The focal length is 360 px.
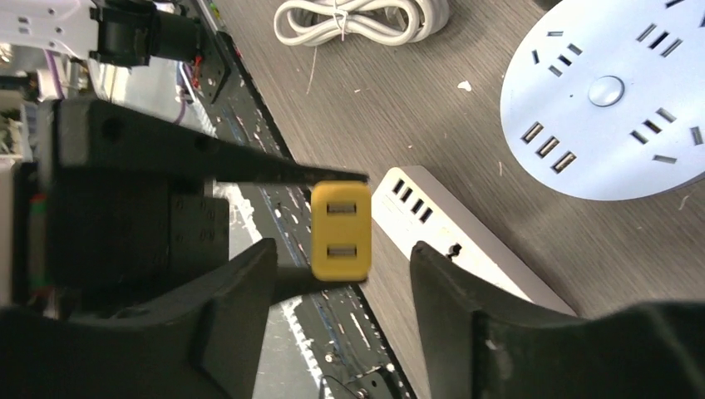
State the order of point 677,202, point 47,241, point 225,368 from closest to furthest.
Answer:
point 225,368 → point 47,241 → point 677,202

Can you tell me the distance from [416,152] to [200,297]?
0.234 m

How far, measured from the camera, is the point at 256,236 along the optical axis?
1.546ft

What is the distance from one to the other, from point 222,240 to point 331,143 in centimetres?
19.3

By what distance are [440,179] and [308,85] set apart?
0.182 meters

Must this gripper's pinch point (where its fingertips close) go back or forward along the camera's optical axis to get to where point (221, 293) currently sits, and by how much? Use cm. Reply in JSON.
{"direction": "back", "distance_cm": 6.1}

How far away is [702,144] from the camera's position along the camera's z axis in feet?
0.490

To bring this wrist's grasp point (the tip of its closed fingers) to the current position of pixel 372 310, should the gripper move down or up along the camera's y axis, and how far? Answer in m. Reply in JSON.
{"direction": "down", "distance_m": 0.084}

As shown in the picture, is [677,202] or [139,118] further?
[677,202]

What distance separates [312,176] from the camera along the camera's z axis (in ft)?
0.540

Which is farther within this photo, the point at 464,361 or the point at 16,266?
the point at 16,266

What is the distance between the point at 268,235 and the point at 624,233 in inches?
14.11

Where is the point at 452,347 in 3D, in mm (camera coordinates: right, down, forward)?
(26, 35, 88)

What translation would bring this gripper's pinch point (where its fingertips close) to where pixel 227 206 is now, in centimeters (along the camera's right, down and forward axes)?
(-6.4, -1.7, 4.9)

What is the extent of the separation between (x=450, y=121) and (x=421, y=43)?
6.7 cm

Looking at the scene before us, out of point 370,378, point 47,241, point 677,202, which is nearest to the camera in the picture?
point 47,241

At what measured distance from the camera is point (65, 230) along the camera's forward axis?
11.0 cm

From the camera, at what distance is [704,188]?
0.576ft

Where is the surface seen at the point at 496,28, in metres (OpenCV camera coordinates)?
(0.099, -0.117, 0.237)

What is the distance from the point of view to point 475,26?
9.72 inches

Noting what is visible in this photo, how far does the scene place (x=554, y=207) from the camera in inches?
8.79

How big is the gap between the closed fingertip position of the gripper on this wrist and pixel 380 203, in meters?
0.137

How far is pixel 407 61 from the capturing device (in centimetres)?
28.9

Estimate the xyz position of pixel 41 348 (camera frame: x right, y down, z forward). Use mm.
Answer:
(-34, 16, 39)

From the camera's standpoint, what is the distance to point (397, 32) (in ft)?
0.852

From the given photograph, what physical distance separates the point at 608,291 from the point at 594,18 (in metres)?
0.149

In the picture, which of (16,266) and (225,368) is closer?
(225,368)
